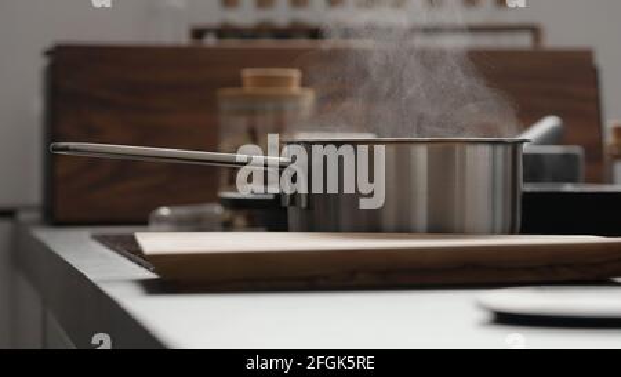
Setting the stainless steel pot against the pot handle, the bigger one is the stainless steel pot.
